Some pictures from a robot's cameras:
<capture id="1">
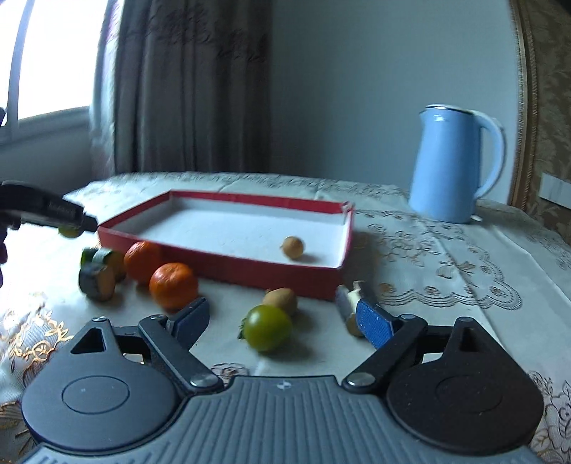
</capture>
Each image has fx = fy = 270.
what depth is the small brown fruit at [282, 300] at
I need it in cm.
~20.4 centimeters

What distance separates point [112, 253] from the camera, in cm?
~24.5 centimeters

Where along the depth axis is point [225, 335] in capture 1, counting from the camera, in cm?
~19.6 centimeters

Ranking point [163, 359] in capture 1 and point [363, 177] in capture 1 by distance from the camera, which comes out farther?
Point [363, 177] in capture 1

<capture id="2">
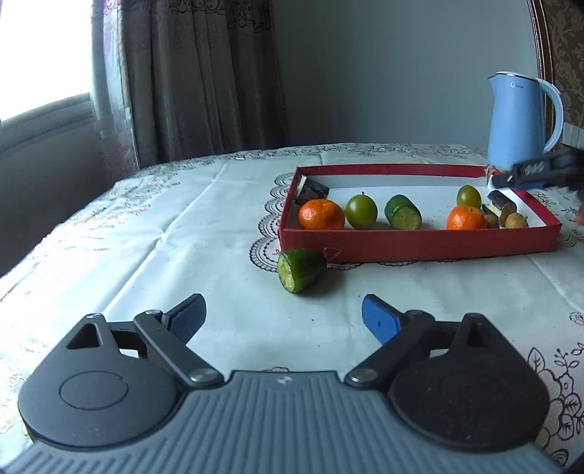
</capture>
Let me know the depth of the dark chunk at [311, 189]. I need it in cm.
~29.3 centimeters

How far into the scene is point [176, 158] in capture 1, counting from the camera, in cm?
~99.3 centimeters

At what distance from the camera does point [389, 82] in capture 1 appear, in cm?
~98.1 centimeters

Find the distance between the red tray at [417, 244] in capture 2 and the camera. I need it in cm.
~20.9 centimeters

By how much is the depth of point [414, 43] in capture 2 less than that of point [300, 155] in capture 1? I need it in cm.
44.4 centimeters

